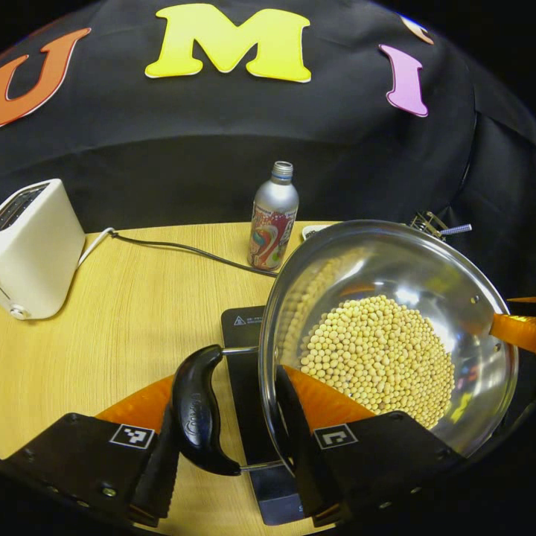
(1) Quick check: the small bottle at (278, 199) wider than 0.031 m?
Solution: yes
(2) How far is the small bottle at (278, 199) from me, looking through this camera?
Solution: 11.2 in
